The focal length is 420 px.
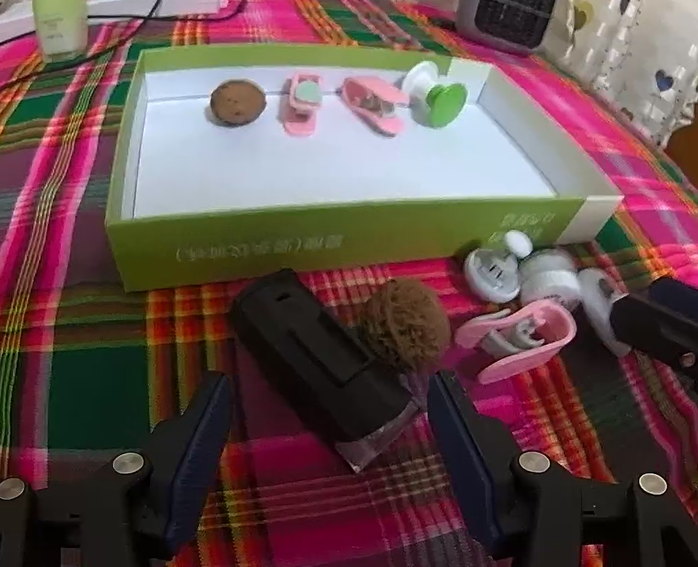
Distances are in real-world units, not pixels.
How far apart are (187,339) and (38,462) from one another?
6.8cm

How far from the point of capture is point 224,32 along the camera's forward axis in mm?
307

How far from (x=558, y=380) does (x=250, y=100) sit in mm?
200

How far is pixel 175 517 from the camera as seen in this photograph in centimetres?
6.6

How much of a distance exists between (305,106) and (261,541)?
0.19 metres

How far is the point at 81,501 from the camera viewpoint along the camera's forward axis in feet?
0.20

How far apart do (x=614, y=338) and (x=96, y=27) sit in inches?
18.39

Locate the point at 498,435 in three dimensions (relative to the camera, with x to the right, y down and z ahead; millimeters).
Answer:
(34, 34, 87)

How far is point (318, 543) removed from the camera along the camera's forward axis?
0.345 feet

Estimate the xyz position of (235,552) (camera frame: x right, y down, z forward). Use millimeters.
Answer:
(-31, 76, 99)

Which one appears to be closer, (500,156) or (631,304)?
(631,304)

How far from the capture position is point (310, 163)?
208 millimetres

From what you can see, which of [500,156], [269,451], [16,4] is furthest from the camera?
[16,4]

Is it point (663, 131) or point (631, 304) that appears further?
point (663, 131)

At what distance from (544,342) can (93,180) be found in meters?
0.21

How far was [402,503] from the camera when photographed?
11.7 cm

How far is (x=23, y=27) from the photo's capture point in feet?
0.90

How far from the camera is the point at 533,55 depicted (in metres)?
0.46

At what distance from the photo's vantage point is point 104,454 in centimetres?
10.7

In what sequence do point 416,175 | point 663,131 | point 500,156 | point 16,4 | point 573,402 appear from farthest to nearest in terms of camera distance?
point 663,131 > point 16,4 > point 500,156 > point 416,175 > point 573,402

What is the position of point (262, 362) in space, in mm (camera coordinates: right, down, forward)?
(-27, 25, 131)

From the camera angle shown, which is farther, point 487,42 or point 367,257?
point 487,42

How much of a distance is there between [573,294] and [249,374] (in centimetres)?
13.0
